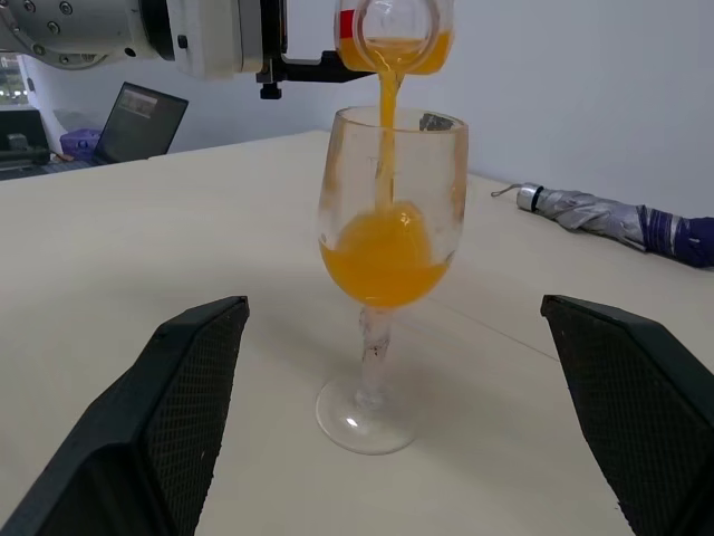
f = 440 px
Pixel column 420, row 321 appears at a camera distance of 0.36 m.
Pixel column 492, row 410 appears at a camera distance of 0.28 m.
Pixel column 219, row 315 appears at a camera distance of 0.09 m.
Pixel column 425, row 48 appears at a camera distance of 0.20 m.
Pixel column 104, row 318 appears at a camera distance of 0.34 m.
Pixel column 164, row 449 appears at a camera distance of 0.06 m.
